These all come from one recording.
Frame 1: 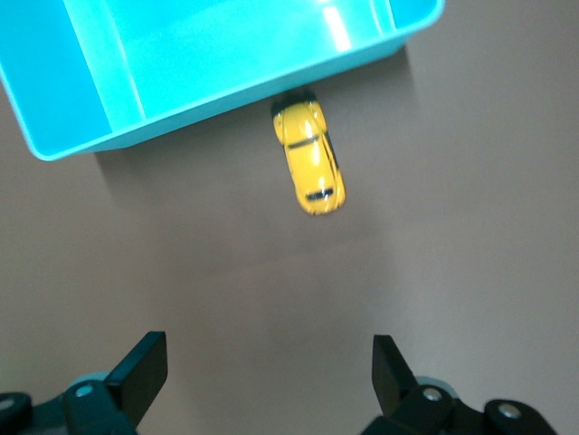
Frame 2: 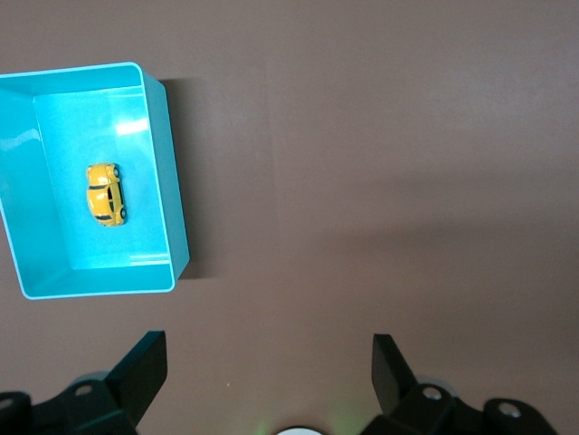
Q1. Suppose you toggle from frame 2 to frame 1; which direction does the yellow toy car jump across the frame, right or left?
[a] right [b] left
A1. [a] right

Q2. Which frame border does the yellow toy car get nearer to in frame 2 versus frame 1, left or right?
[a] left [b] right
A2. [a] left

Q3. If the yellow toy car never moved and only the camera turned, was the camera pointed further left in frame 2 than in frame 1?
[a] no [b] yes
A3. [a] no

